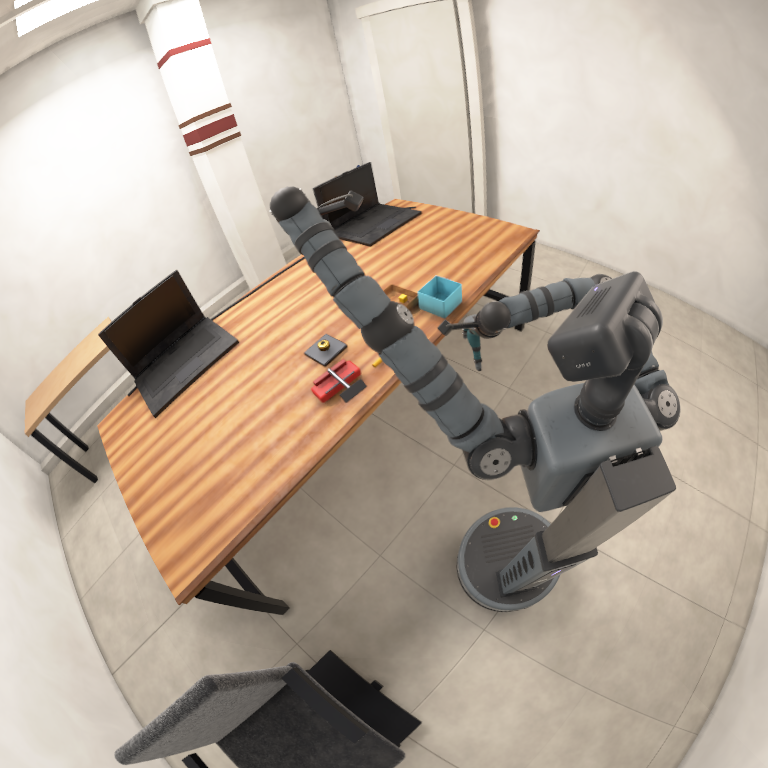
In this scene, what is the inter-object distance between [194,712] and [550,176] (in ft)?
12.115

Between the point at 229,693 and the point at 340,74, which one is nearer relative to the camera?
the point at 229,693

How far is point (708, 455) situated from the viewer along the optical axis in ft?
4.663

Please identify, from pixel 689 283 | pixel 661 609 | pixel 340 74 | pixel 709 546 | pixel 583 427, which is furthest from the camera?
pixel 340 74

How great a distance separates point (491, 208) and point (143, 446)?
11.280 ft

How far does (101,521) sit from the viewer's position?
178.9 cm

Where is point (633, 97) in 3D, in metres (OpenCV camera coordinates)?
(1.790, -2.056, 1.431)

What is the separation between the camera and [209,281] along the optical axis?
2976mm

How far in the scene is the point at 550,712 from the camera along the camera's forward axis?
2.913ft

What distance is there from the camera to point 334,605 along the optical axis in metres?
1.384

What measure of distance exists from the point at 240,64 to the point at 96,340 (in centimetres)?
265.8

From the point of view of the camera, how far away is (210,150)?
1.962m

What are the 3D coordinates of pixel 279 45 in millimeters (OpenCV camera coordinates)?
(-997, -3229, 2103)

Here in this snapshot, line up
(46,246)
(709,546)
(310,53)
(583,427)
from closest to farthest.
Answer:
(583,427)
(709,546)
(46,246)
(310,53)

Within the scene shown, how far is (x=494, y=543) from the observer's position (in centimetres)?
126.5

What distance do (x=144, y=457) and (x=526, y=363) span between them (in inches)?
84.21

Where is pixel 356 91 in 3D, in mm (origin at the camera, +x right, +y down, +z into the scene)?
(-301, -3206, 2881)

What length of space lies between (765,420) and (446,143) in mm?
3493

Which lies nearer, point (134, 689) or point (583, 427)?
point (583, 427)

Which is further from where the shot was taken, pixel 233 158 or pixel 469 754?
pixel 233 158

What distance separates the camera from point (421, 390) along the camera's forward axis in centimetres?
51.6

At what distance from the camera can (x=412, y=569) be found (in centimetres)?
145.0

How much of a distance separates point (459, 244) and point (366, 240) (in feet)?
1.718
